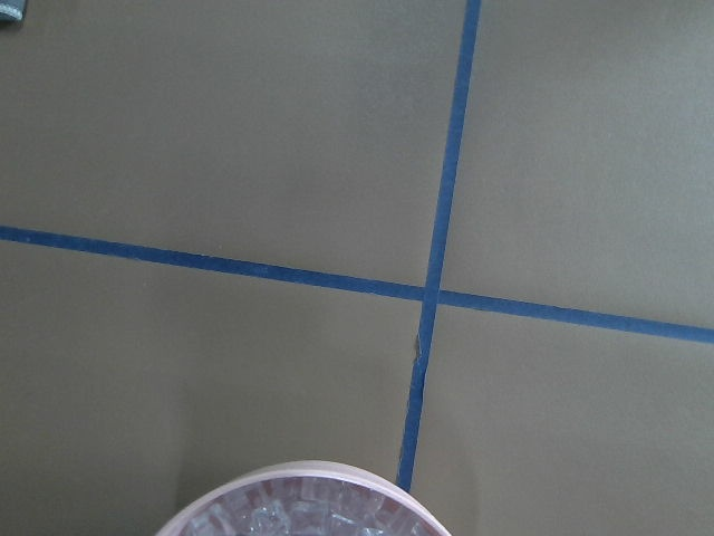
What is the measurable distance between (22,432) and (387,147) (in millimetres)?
327

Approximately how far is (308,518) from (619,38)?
15.23 inches

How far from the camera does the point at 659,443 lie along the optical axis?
357 mm

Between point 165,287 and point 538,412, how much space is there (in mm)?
276

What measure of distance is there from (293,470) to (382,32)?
0.298 m

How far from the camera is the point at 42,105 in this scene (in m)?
0.373

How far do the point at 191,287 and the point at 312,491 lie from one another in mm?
161

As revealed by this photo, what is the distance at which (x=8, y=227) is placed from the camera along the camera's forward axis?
0.369 metres

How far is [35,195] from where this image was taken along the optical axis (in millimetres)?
370

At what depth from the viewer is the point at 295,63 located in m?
0.372

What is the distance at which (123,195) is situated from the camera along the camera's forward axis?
0.369m

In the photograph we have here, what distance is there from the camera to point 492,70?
1.214ft

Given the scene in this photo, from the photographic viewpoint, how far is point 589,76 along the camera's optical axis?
369 mm

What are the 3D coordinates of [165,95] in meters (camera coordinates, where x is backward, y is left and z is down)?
(-0.372, 0.139, -0.123)

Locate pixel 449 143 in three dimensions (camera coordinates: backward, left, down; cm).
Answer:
(-36.8, -6.5, -8.8)

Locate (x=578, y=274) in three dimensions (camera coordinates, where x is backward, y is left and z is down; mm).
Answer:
(-363, -155, 6)

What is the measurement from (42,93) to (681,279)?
0.476 m

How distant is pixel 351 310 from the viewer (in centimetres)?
36.3
